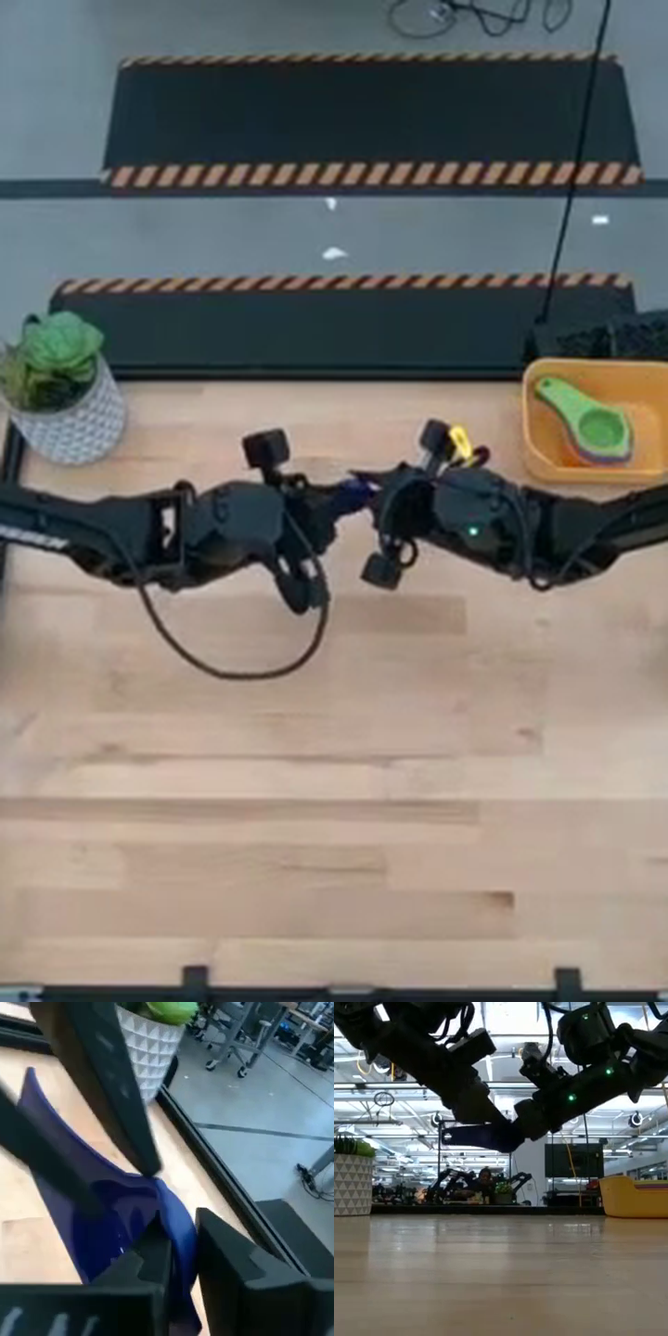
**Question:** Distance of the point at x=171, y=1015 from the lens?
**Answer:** Roughly 0.378 m.

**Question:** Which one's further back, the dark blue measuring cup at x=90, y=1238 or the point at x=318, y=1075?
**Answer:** The point at x=318, y=1075.

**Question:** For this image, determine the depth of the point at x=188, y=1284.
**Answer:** Roughly 0.084 m.

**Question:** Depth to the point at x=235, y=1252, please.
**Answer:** Roughly 0.073 m.

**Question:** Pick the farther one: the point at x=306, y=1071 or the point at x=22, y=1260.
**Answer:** The point at x=306, y=1071.

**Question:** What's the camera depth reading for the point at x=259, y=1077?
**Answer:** Roughly 4.110 m.

